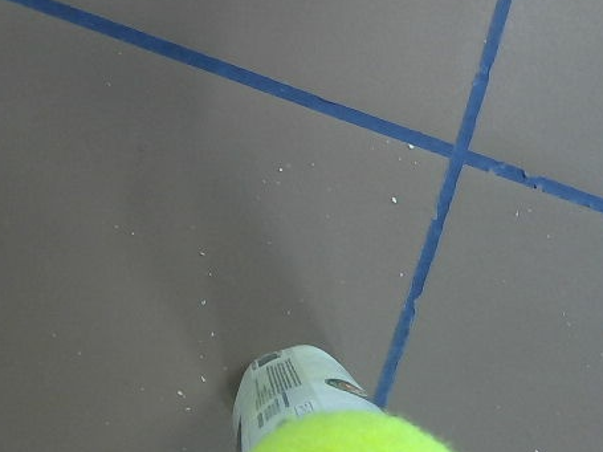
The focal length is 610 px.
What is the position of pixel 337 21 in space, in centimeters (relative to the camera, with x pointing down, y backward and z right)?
(-13.8, -41.3, 2.4)

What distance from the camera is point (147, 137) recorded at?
1.297ft

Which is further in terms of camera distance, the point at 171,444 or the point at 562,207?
the point at 562,207

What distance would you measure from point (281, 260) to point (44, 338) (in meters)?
0.16

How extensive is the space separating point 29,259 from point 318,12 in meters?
0.25

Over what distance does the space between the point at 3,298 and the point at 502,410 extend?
0.33m

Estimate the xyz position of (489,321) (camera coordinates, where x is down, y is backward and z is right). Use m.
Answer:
(0.065, -0.421, 0.128)

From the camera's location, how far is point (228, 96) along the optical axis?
0.40 meters

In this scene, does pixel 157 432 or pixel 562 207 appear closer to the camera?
pixel 157 432

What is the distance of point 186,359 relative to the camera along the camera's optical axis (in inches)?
15.50

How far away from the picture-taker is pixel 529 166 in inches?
16.85

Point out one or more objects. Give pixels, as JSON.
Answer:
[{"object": "tube", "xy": [282, 385]}]

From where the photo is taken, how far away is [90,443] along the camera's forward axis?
1.265 feet

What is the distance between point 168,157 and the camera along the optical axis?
15.61 inches

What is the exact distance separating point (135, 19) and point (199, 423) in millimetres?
263

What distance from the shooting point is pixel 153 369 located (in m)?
0.39

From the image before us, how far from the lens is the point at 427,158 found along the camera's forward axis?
41.8 centimetres

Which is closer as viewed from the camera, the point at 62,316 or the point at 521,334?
the point at 62,316
